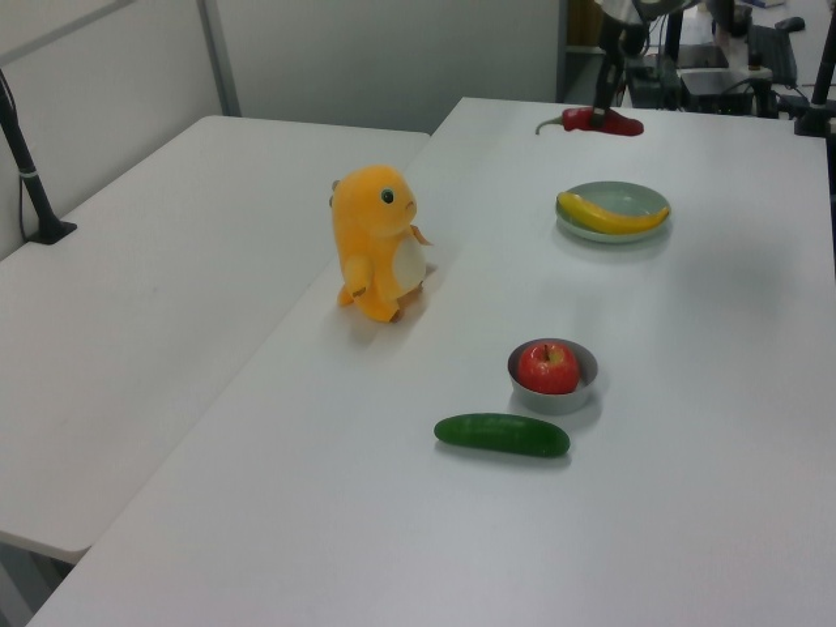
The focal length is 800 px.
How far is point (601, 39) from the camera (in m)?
1.247
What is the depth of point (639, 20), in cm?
119.5
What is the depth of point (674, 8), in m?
1.060
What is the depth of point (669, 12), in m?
1.065
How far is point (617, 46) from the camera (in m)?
1.232
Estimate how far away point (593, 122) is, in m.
1.327
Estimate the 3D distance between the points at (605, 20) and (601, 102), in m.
0.125
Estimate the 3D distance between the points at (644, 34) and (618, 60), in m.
0.053
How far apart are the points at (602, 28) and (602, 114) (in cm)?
13.8
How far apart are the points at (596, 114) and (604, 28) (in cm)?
13.9
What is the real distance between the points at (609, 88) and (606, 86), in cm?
0.5
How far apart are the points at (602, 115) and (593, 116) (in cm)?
1.8
